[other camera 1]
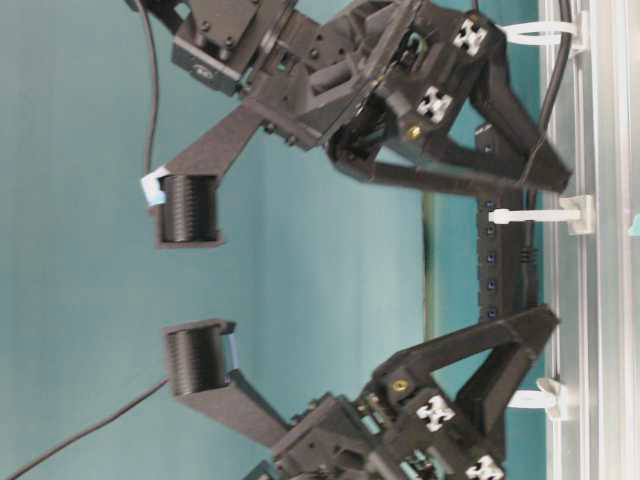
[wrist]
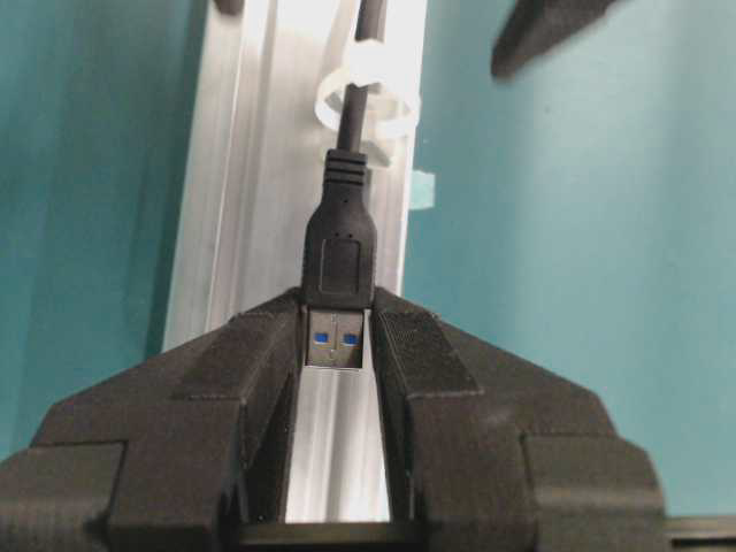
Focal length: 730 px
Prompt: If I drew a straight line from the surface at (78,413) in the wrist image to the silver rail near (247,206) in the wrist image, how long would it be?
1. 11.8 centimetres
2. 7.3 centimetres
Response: 1.

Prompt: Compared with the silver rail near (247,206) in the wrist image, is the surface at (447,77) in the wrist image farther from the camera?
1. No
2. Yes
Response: 2.

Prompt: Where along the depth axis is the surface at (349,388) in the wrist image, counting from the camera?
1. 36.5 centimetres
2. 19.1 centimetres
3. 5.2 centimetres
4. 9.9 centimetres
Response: 2.

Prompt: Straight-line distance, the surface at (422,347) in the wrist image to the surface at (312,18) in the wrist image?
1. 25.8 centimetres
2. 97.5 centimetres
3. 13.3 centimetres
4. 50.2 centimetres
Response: 3.

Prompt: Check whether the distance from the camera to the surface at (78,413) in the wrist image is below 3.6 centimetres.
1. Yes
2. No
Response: 2.

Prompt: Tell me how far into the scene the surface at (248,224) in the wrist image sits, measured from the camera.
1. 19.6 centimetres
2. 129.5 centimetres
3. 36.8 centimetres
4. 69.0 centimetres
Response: 1.

